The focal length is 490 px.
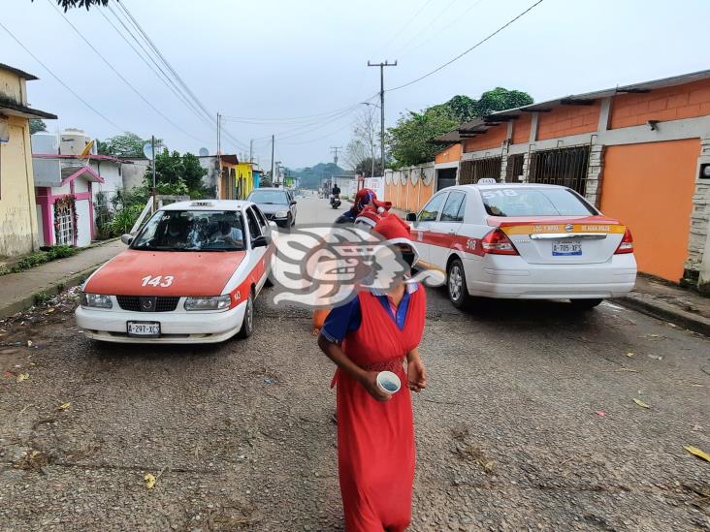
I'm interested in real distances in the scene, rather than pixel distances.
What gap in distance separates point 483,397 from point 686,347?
9.41 ft

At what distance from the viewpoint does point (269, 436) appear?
332 centimetres

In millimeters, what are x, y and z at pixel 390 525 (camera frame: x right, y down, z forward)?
(151, 1106, 2084)

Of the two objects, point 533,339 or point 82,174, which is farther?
point 82,174

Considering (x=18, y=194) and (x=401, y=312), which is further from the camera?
(x=18, y=194)

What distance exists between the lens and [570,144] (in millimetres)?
10828

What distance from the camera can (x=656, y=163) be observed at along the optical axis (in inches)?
330

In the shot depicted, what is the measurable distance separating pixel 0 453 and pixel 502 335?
4.63 meters

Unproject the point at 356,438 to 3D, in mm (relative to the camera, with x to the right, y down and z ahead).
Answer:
(6, 728, 2064)

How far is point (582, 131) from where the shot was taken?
10547 mm

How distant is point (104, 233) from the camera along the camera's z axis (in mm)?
16906

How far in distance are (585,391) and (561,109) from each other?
912cm

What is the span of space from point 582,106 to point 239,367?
9514 millimetres

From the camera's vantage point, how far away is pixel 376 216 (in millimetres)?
5520

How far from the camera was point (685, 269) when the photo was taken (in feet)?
25.3

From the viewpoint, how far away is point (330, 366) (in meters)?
4.58

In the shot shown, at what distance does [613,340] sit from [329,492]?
406cm

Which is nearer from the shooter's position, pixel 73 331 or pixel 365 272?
pixel 365 272

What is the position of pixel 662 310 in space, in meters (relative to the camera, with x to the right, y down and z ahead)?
(4.03, 0.58, 6.40)

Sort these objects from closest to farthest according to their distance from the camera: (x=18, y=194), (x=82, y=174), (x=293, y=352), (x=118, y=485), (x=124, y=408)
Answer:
(x=118, y=485)
(x=124, y=408)
(x=293, y=352)
(x=18, y=194)
(x=82, y=174)

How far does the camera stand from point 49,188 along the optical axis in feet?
38.6

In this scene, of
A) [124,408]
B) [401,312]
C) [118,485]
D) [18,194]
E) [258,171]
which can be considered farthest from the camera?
[258,171]

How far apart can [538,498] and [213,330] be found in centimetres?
305
